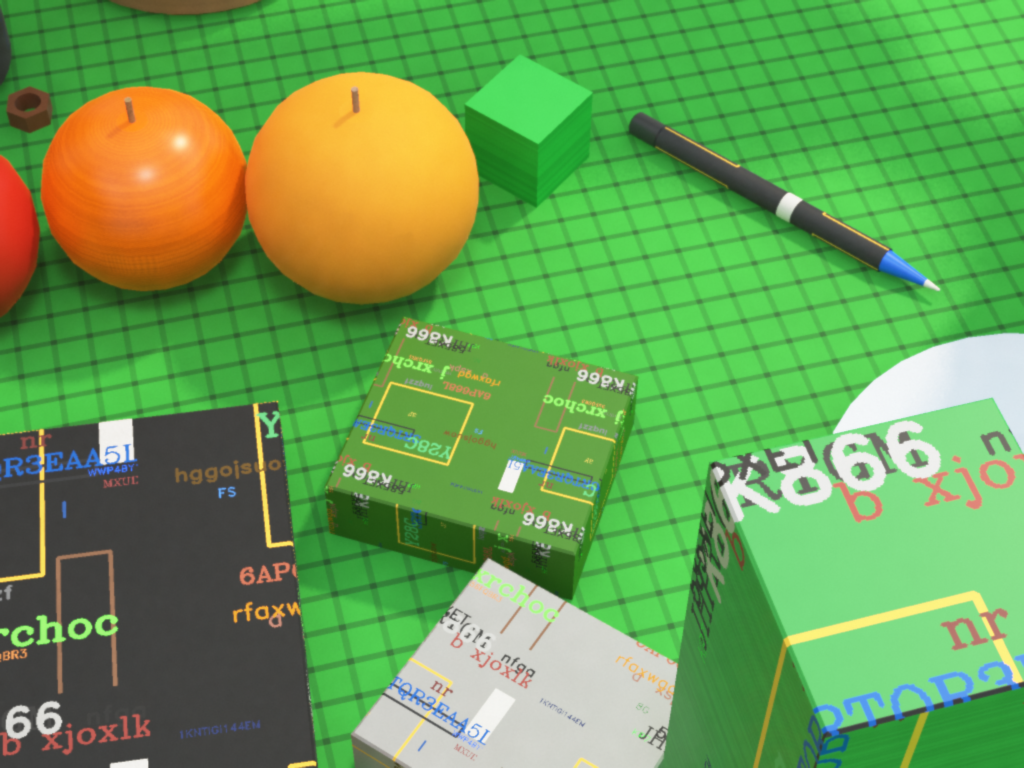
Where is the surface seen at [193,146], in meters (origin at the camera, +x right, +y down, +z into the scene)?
(-0.112, -0.083, 0.668)

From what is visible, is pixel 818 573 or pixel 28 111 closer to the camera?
pixel 818 573

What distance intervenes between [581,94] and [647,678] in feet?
0.816

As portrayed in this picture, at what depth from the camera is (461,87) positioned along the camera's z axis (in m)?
0.778

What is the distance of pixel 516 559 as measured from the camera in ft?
2.032

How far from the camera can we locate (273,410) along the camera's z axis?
646mm

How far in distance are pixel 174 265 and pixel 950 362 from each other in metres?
0.277

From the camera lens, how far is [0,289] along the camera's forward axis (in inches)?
26.18

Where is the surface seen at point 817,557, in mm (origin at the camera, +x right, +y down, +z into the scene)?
(65, 37, 408)

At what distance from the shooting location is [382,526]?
24.78 inches

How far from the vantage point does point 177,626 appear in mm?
594

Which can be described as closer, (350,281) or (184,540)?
(184,540)

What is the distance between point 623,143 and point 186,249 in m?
0.188

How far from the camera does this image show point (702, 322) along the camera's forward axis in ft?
2.305

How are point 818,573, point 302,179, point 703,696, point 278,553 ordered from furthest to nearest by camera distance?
point 302,179, point 278,553, point 703,696, point 818,573

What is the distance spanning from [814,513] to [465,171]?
28.9 centimetres

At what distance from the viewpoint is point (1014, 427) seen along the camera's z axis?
668mm

